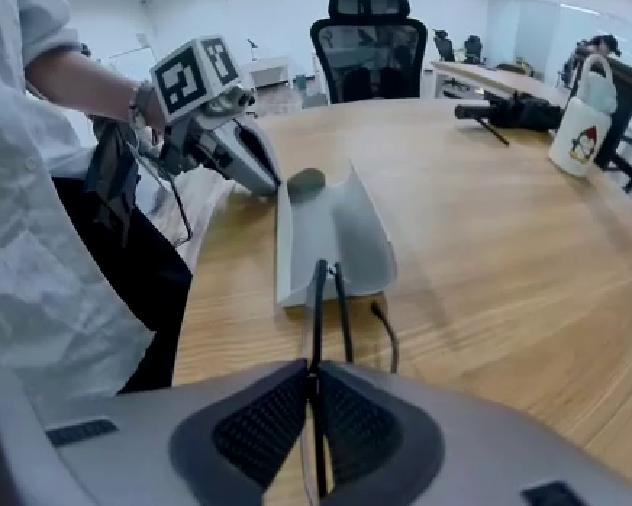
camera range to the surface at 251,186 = 0.26 m
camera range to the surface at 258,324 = 0.18 m
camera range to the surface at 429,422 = 0.05 m
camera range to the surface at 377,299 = 0.18 m
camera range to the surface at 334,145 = 0.36 m
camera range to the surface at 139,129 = 0.23 m
